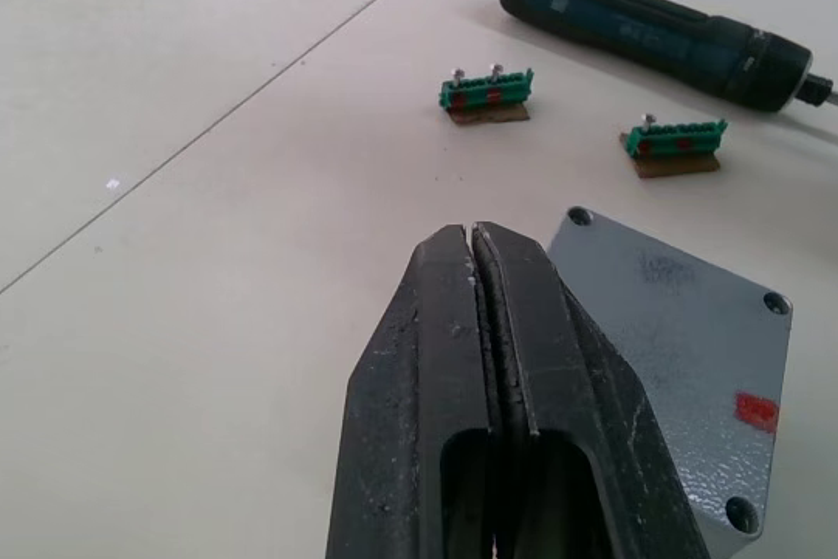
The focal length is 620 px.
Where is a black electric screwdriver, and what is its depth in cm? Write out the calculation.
Pixel: (645, 34)
Edges: (693, 85), (716, 18)
Apparent span = √((716 - 693)² + (85 - 18)²) = 71 px
Physical span ≈ 3.5 cm
Depth = focal length × physical span / apparent span = 620 × 3.5 / 71 = 30.6 cm
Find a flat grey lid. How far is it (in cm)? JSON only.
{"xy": [673, 319], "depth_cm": 16.6}
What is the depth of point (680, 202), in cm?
27.4
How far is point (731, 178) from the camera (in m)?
0.288
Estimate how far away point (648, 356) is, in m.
0.158
